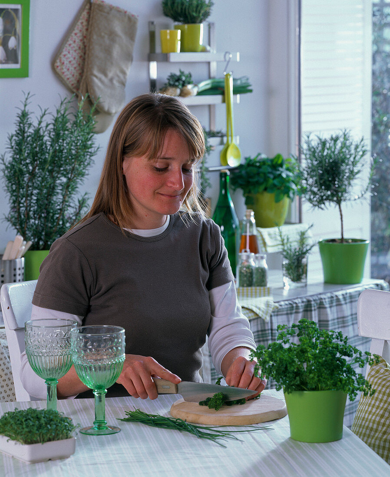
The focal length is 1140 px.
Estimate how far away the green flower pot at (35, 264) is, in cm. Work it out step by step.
Opposite edges: (36, 250), (36, 279)
True span ≈ 10.2 cm
Span in the image = 279 - 250 = 29 px
Distance from the camera = focal length * true span / span in the image = 1140 * 10.2 / 29 = 401.0 cm
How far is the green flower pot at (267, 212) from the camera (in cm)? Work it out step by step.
Opposite edges: (245, 202), (289, 202)
True span ≈ 20.7 cm
Span in the image = 289 - 245 = 44 px
Distance from the camera = focal length * true span / span in the image = 1140 * 20.7 / 44 = 536.3 cm
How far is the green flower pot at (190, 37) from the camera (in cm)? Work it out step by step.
Opposite edges: (174, 27), (203, 27)
True span ≈ 12.5 cm
Span in the image = 203 - 174 = 29 px
Distance from the camera = focal length * true span / span in the image = 1140 * 12.5 / 29 = 491.4 cm
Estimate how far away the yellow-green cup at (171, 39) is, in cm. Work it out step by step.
Opposite edges: (168, 29), (168, 53)
True span ≈ 9.9 cm
Span in the image = 53 - 29 = 24 px
Distance from the camera = focal length * true span / span in the image = 1140 * 9.9 / 24 = 470.2 cm
